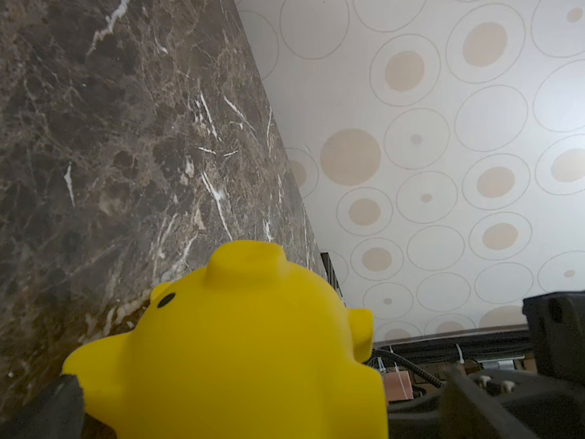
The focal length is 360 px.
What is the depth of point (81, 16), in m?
0.186
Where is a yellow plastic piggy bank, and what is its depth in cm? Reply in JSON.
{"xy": [237, 394], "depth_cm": 10.3}
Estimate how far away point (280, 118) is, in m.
0.623
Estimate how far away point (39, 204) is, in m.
0.138
